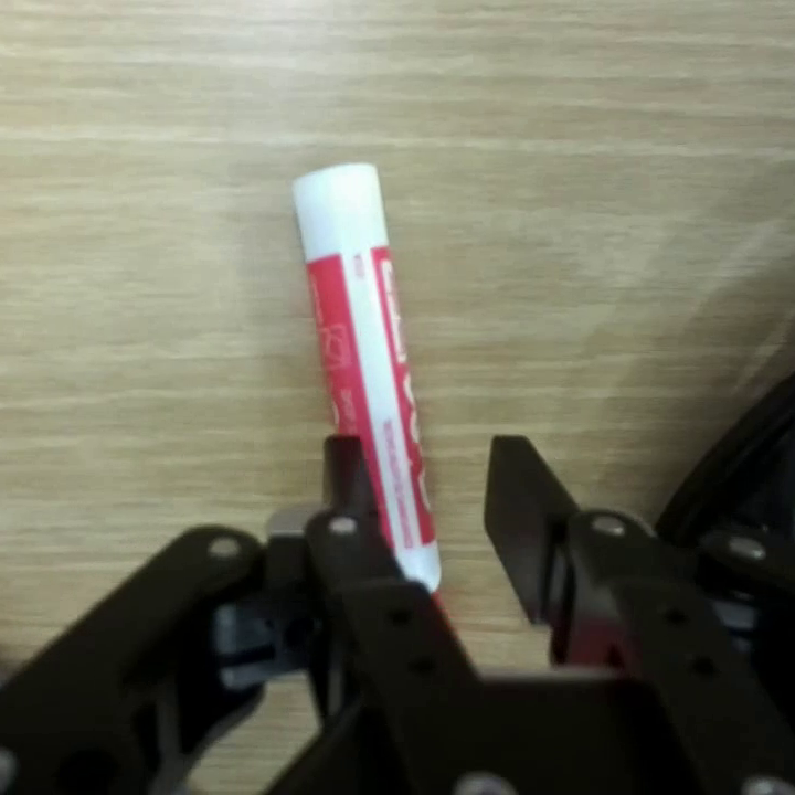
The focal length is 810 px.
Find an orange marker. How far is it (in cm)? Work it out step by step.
Position in the image: (361, 331)
Edge pixels: (328, 388), (409, 375)
Size in the image = √((409 - 328)² + (388 - 375)²) = 82 px
Physical size ≈ 1.7 cm
Distance = focal length · physical size / size in the image = 810 · 1.7 / 82 = 16.8 cm
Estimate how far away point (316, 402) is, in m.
0.184
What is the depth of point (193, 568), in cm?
11.4
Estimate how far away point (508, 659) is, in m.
0.187
